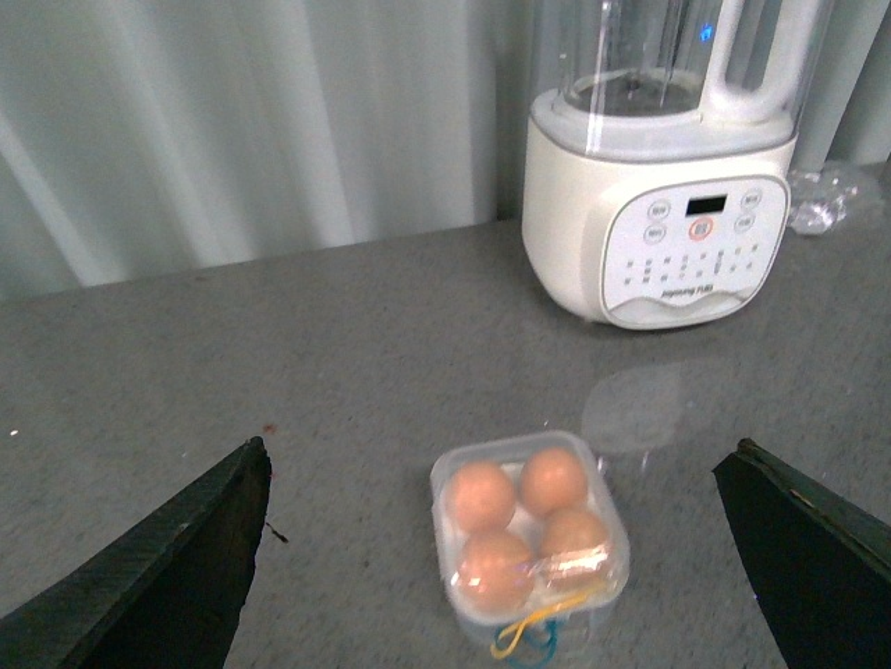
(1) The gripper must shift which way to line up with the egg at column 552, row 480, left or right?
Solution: right
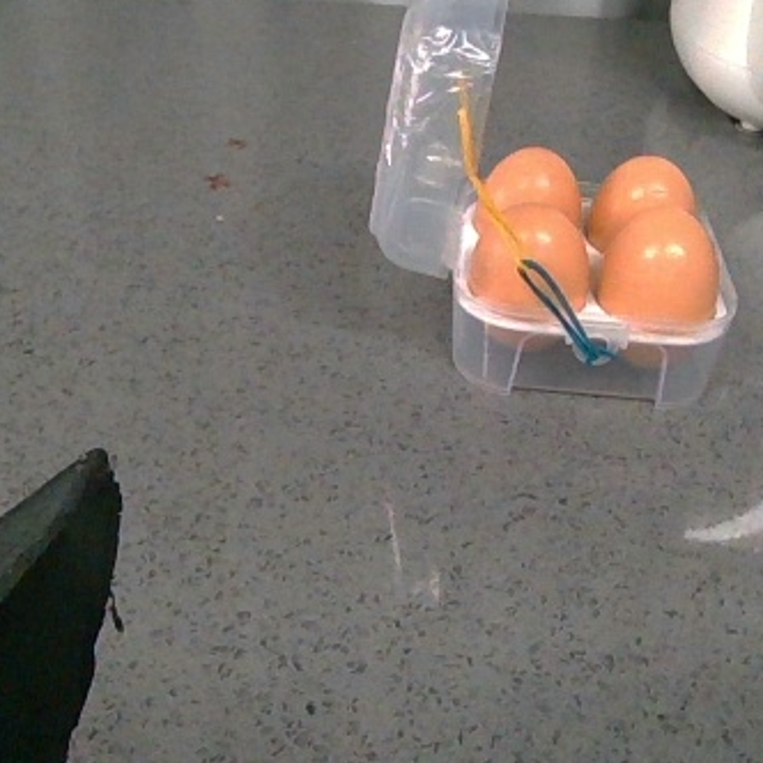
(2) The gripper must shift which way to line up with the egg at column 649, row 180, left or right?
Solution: right
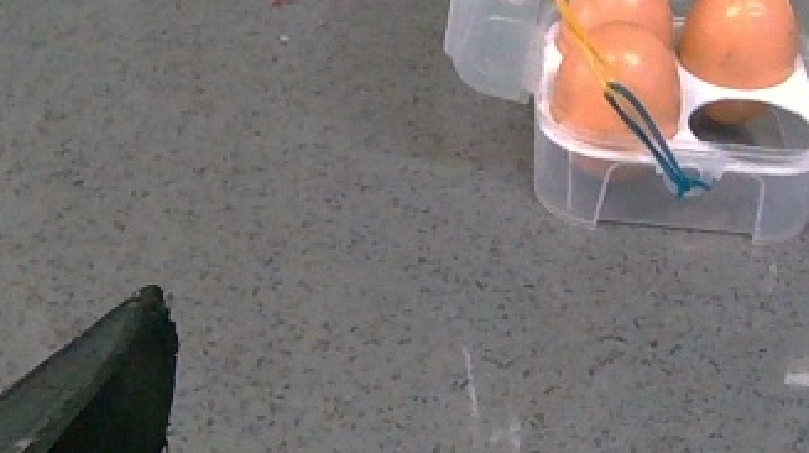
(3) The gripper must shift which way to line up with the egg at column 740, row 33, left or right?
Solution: right
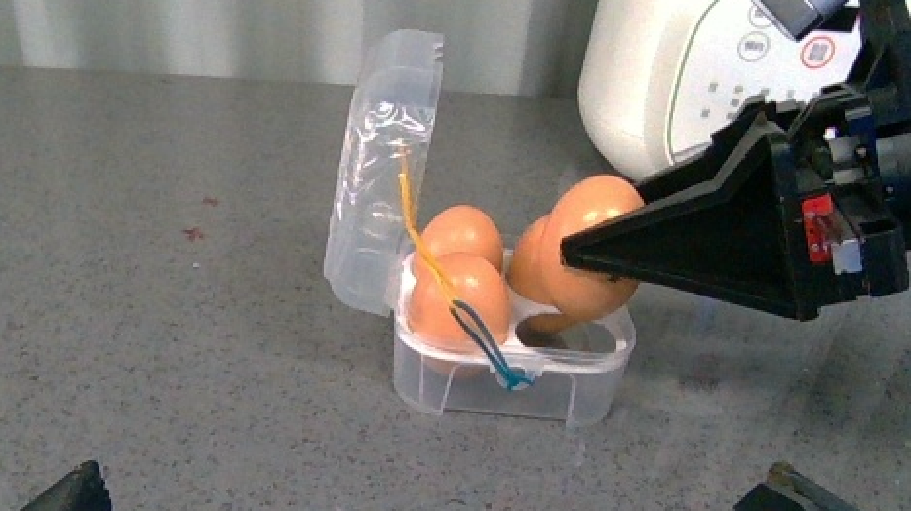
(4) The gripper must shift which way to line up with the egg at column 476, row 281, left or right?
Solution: right
